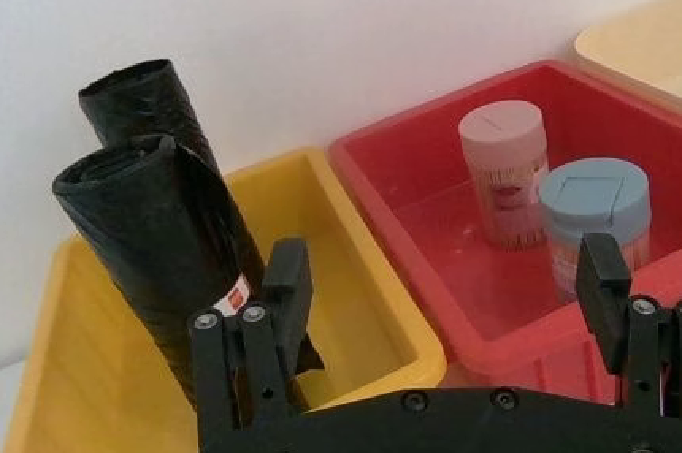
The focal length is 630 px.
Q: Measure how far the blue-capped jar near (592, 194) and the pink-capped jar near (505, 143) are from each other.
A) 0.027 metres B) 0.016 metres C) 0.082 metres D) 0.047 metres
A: C
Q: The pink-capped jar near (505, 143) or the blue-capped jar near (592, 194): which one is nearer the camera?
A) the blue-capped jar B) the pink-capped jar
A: A
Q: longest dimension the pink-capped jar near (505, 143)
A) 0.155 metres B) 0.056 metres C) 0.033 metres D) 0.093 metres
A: D
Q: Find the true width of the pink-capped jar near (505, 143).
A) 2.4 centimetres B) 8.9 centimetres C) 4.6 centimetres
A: C
